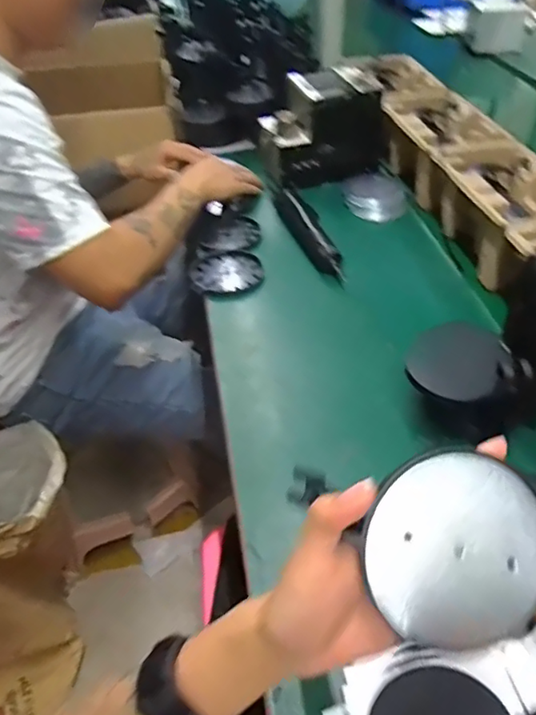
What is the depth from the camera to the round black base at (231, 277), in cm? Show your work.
Opposite edges: (190, 281), (263, 268)
Actual size across the line of sight ≈ 10.3 cm
Apparent size = √((263 - 190)² + (281 - 268)²) = 74 px
Focal length ≈ 560 px
Depth = focal length × actual size / apparent size = 560 × 10.3 / 74 = 77.9 cm
